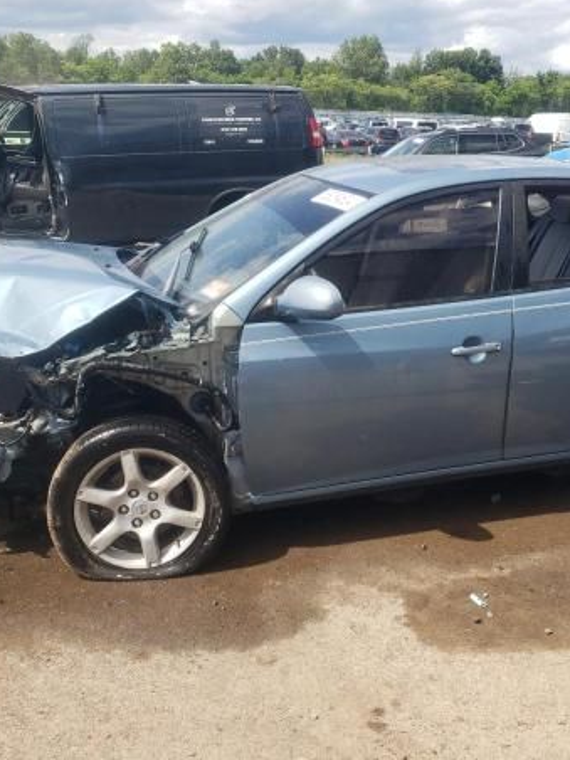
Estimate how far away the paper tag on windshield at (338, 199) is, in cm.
421.5
